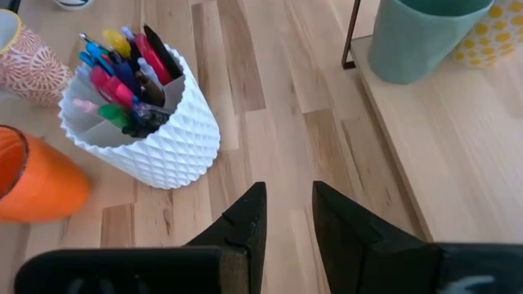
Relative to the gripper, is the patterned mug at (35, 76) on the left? Yes.
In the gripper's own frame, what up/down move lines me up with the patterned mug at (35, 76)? Up by 23 mm.
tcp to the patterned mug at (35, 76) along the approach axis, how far 247 mm.
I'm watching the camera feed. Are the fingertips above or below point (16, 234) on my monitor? Above.
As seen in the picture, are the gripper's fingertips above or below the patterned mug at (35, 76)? Below.
